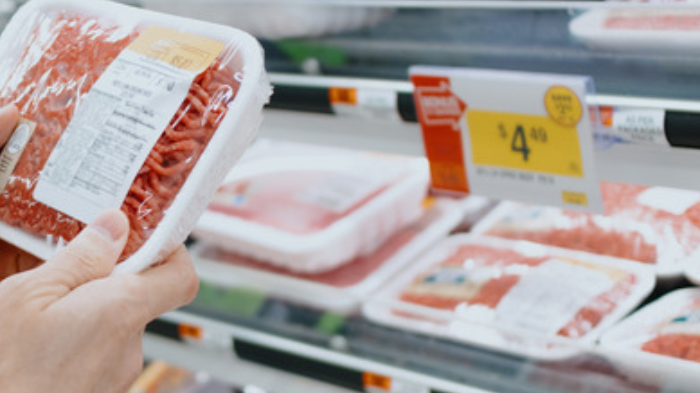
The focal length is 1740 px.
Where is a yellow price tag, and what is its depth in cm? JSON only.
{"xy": [524, 143], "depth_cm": 99.7}
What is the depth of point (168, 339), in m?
1.30
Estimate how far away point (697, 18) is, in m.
0.98
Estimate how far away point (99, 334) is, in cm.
86.7
